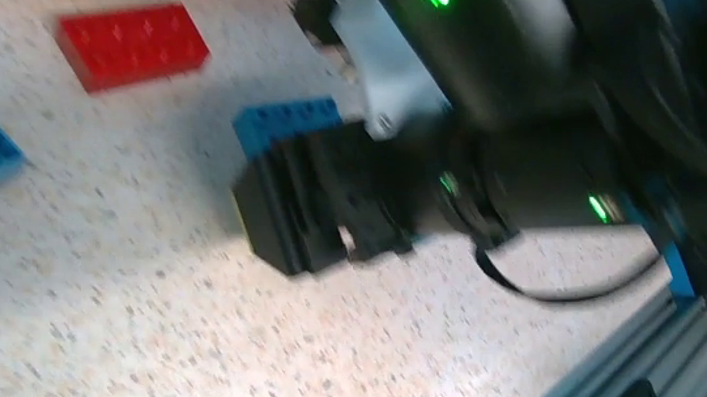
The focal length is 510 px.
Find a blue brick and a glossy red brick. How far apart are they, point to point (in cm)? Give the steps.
Blue brick: pixel (263, 124), depth ≈ 28.8 cm
Glossy red brick: pixel (115, 48), depth ≈ 24.9 cm
Difference in the image plane ≈ 6.8 cm
Depth difference = 28.8 − 24.9 = 3.9 cm
Total distance = √(difference in the image plane² + depth difference²) = √(6.8² + 3.9²) = 7.8 cm
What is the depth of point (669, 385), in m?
0.550
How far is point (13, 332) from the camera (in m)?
0.214
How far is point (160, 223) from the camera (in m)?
0.261
